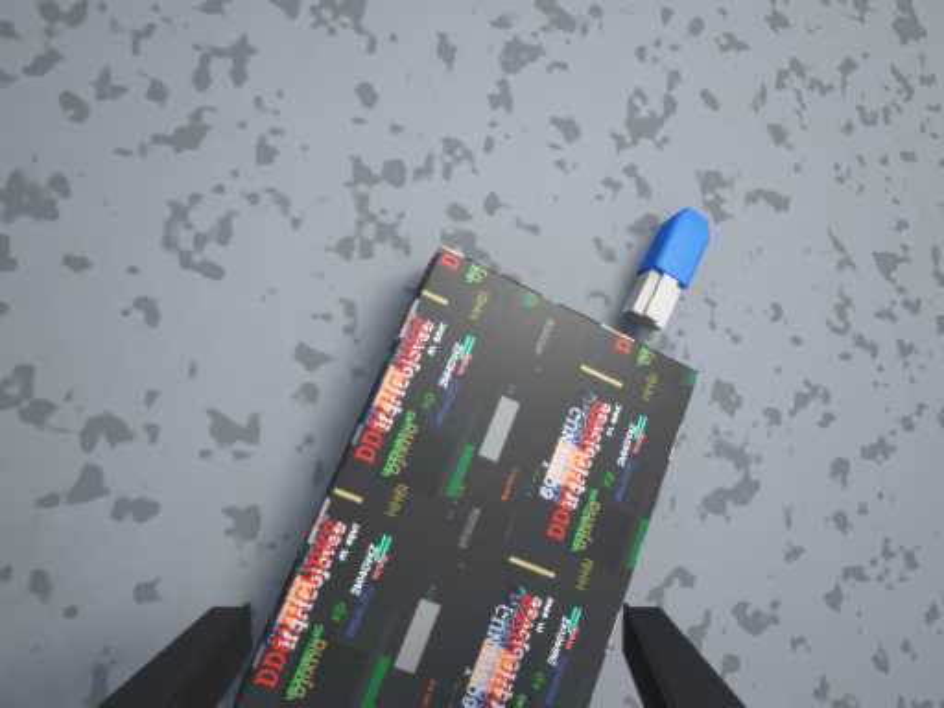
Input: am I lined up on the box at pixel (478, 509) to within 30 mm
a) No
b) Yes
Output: b
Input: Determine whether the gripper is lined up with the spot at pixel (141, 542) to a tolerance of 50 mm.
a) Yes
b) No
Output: b
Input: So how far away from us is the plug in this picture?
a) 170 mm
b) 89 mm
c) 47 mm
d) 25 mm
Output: a
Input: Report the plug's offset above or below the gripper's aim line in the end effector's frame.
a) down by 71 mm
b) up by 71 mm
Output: b
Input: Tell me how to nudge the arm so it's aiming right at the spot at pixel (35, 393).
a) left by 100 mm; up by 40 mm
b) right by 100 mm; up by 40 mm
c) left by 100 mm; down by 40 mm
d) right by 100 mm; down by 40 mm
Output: a
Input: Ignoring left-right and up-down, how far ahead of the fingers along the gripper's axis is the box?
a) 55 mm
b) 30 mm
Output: b
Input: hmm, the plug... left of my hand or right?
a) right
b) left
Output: a
